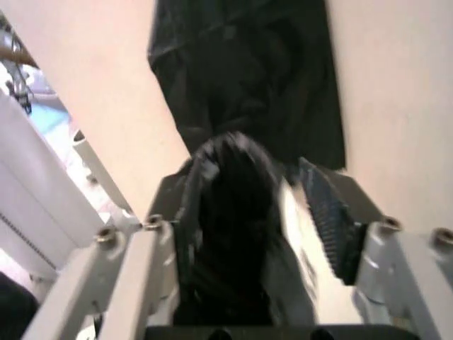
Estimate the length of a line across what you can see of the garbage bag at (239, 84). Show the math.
True size ≈ 30.7 cm
Edge pixels: (160, 84), (335, 84)
Size in the image = 335 − 160 = 175 px
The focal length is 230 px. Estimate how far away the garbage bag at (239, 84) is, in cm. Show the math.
Depth = focal length × true size ÷ size in the image = 230 × 30.7 ÷ 175 = 40.3 cm
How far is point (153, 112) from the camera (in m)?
0.542
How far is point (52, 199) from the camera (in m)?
1.116
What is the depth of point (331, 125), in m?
0.375
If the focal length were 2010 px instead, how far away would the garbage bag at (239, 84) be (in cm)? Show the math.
Depth = focal length × true size ÷ size in the image = 2010 × 30.7 ÷ 175 = 352.6 cm
